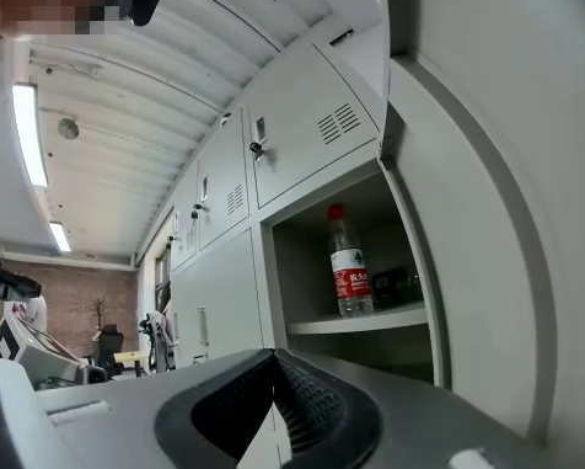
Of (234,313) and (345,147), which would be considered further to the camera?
(234,313)

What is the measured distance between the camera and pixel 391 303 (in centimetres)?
43.1

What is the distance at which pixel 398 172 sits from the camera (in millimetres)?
224

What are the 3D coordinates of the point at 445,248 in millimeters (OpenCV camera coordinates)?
(143, 9, 149)

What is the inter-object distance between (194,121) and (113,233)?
2.957m

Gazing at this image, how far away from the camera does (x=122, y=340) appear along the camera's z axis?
2039 millimetres

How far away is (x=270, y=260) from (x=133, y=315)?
5.074 meters

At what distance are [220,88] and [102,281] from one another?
473.4cm

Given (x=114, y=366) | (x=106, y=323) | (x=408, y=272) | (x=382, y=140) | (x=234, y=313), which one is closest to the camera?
(x=382, y=140)

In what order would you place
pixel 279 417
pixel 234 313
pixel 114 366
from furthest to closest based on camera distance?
pixel 114 366, pixel 234 313, pixel 279 417

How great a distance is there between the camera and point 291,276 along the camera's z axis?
403 mm

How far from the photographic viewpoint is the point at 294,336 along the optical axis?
33.3 centimetres

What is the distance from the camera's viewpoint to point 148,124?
1372 mm

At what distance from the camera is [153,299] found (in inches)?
123.29

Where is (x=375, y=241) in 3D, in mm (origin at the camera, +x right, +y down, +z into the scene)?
(277, 21, 599)

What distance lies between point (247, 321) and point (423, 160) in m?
0.374

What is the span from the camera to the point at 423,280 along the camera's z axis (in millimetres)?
182

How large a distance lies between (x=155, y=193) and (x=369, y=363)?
3011mm

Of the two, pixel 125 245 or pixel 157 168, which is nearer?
pixel 157 168

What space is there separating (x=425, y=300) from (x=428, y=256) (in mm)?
49

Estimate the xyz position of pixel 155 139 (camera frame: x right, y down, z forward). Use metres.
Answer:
(-1.391, -1.027, 1.552)

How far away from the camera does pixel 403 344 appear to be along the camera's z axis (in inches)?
18.50
